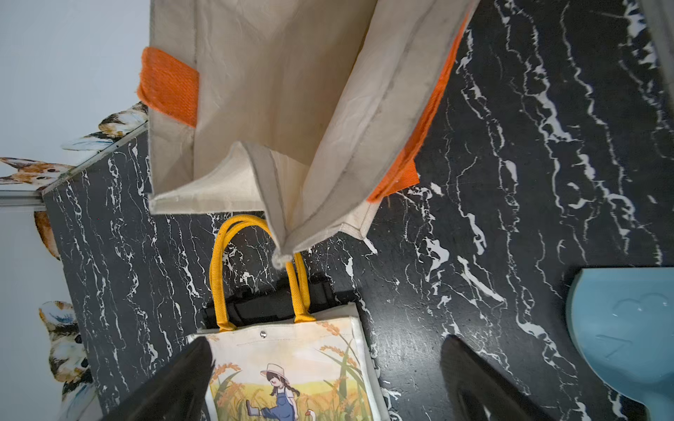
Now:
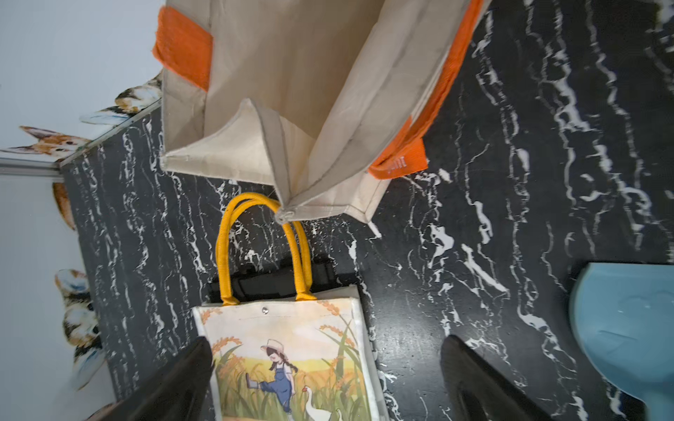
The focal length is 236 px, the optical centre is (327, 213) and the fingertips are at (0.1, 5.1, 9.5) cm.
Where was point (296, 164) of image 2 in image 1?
[289, 196]
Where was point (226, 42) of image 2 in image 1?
[212, 76]
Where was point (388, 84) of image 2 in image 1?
[378, 115]
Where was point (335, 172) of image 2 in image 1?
[330, 206]
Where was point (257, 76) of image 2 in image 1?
[246, 106]
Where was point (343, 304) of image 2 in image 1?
[343, 324]
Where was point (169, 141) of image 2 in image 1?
[158, 182]
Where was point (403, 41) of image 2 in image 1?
[392, 74]
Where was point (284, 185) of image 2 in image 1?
[280, 224]
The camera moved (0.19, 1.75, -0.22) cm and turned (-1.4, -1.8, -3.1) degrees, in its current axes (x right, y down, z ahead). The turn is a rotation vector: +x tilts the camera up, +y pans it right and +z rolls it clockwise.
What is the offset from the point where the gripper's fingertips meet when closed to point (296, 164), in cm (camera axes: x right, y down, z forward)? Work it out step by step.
In image 1: (289, 196)
Lens distortion: small, but non-square pixels can throw off triangulation
Depth by eye ≈ 17.0 cm
Right of the camera ≈ -2.2 cm
Down from the camera ≈ -3.3 cm
From the fingertips = (right, down, depth) - fingertips = (-2.2, -3.3, 17.0) - (0.1, 5.1, 9.5) = (-2.3, -8.4, 7.5) cm
Is that point where the fingertips would close? no
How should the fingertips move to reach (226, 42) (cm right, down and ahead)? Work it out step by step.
In image 1: (212, 76)
Lens distortion: small, but non-square pixels can throw off triangulation
Depth by eye ≈ 18.9 cm
Right of the camera ≈ -8.1 cm
Down from the camera ≈ -12.8 cm
From the fingertips = (right, down, depth) - fingertips = (-8.1, -12.8, 18.9) - (0.1, 5.1, 9.5) = (-8.2, -17.9, 9.4) cm
Is that point where the fingertips would close? no
